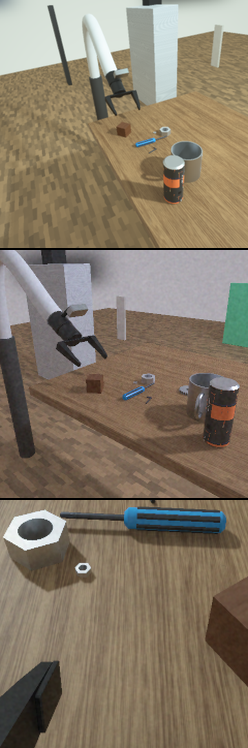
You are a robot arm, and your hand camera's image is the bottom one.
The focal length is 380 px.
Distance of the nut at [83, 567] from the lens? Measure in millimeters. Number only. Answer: 274
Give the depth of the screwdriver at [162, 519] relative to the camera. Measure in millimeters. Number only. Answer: 283
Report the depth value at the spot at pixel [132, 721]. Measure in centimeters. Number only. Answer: 21.0
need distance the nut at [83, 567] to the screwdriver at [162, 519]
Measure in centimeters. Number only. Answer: 7.1
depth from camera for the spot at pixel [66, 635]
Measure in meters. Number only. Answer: 0.243
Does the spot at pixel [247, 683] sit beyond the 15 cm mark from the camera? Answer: yes
